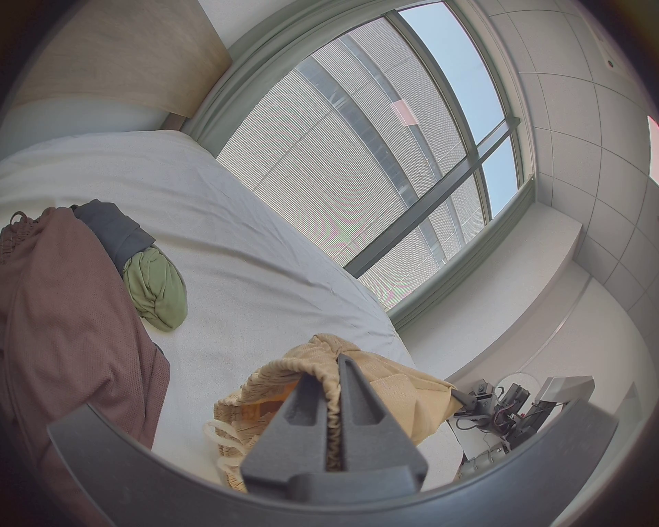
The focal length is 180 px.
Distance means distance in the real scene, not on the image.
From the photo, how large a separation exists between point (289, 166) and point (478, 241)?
1984 millimetres

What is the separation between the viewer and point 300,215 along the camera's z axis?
1274mm

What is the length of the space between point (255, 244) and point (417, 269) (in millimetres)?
1666

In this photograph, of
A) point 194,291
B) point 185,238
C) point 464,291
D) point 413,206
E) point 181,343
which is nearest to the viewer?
point 181,343

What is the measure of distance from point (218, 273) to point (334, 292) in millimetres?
591

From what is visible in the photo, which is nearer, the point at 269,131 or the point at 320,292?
the point at 320,292

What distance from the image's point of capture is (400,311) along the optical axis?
180.7cm

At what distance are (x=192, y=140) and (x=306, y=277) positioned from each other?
3.154ft

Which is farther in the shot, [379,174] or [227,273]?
[379,174]

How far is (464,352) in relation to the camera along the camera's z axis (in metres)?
1.457

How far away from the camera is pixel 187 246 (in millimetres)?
325

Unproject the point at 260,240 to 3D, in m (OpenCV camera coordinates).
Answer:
(-0.253, -0.087, 0.629)

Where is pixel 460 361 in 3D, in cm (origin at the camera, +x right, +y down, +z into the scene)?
(136.2, 101.8, 144.1)

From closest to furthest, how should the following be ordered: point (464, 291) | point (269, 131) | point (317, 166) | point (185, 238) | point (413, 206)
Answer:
point (185, 238) < point (269, 131) < point (317, 166) < point (413, 206) < point (464, 291)

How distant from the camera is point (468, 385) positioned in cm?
157.7

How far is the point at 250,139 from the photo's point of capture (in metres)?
0.899

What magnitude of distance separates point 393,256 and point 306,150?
1.132 metres

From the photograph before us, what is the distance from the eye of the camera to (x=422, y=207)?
1.382m

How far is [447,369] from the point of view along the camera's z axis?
1.484m

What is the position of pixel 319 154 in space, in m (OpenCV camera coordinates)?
(-0.064, -0.726, 1.065)

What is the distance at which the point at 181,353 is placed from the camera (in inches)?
7.67

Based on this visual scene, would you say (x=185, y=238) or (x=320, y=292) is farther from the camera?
(x=320, y=292)

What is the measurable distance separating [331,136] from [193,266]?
1.137 meters
